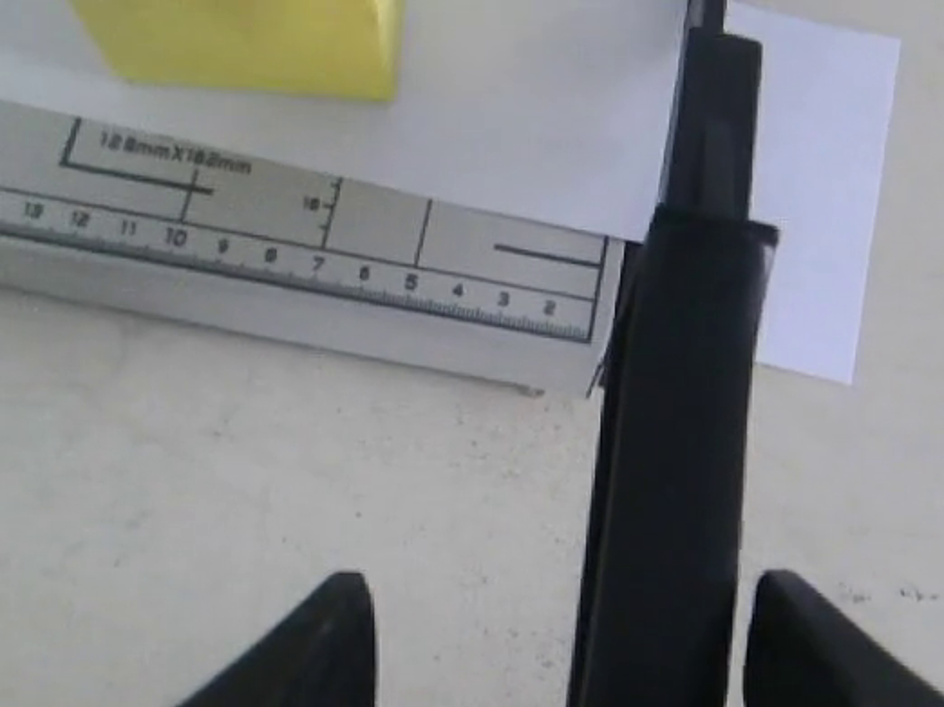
Q1. In the gripper's frame of reference, is the paper at (x=532, y=107) up or down from the jaws' axis, and how much?
(A) 0.062 m up (B) 0.062 m down
A1. (A)

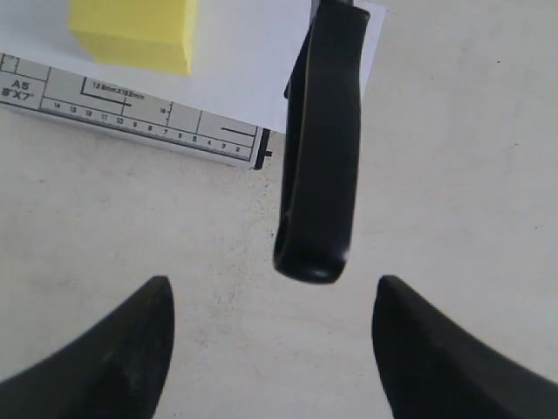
Q2. In the gripper's frame of reference, is the paper at (x=248, y=39) up or down from the jaws' axis, and how much?
(A) 0.066 m down (B) 0.066 m up
A2. (B)

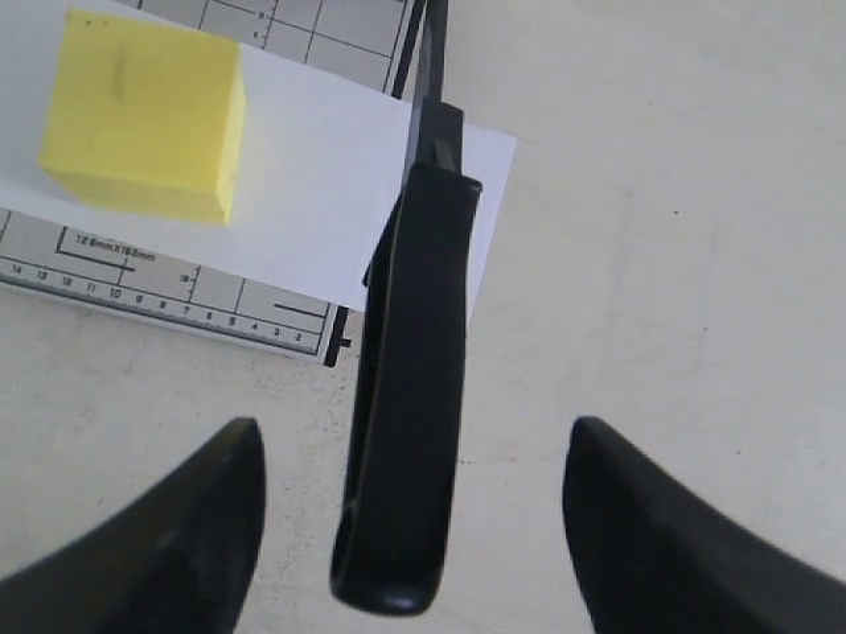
Q3. In the gripper's frame of reference, is the paper at (x=324, y=138) up or down from the jaws' axis, and how much?
(A) 0.031 m down (B) 0.031 m up
A3. (B)

